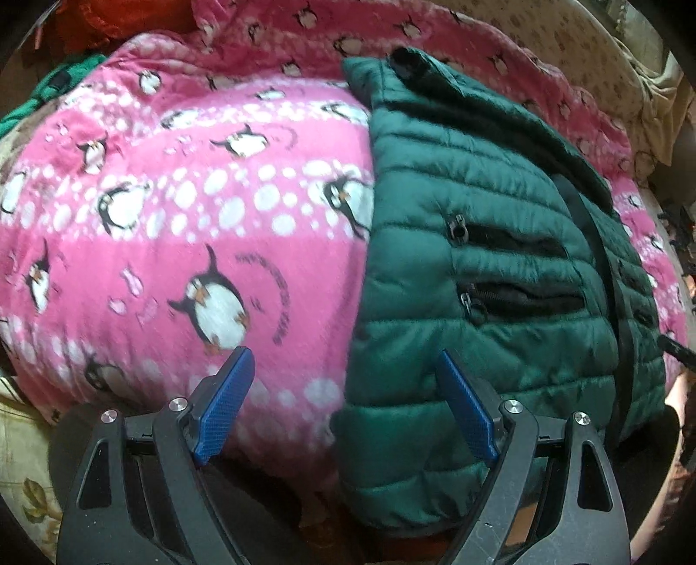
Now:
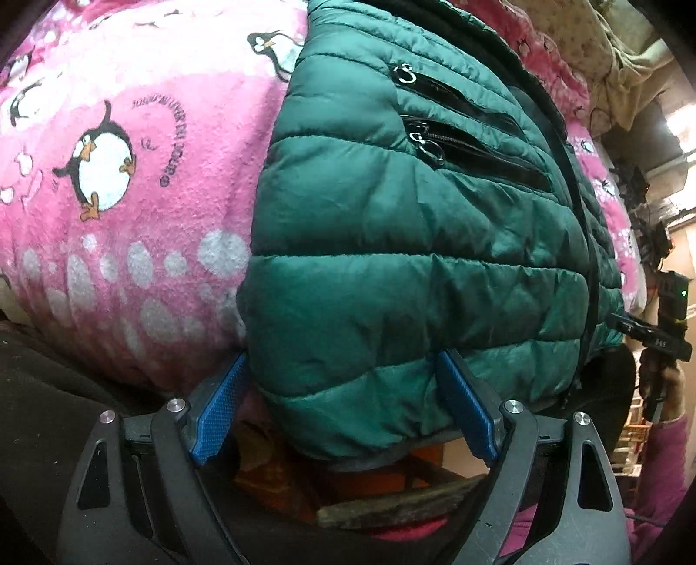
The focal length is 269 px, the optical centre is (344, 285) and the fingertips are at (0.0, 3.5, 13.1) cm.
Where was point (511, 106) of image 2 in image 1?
[555, 217]
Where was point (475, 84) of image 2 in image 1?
[522, 203]
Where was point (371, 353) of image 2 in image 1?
[421, 463]
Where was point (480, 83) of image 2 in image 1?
[526, 198]
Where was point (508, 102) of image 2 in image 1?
[552, 212]
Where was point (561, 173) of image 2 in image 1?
[598, 275]
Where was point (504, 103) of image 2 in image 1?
[548, 217]
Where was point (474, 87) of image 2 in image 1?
[521, 208]
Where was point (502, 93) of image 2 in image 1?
[547, 202]
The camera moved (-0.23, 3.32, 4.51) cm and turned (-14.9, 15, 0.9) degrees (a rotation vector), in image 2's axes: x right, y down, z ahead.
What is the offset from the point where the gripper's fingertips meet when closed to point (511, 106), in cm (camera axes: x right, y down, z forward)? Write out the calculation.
Match in image 1: (555, 217)
Lens distortion: too large to triangulate
Depth: about 14.3 cm
Right of the camera: about 12.9 cm
Down from the camera: about -13.8 cm
Offset = (right, down, depth) - fingertips = (12.9, -13.8, 14.3) - (0.0, 3.5, 13.1) = (12.9, -17.3, 1.2) cm
Between the fingers? no
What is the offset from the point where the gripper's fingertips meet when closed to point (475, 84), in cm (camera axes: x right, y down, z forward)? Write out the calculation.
Match in image 1: (522, 203)
Lens distortion: too large to triangulate
Depth: about 13.8 cm
Right of the camera: about 9.5 cm
Down from the camera: about -14.7 cm
Offset = (right, down, depth) - fingertips = (9.5, -14.7, 13.8) - (0.0, 3.5, 13.1) = (9.5, -18.2, 0.7) cm
Between the fingers? no
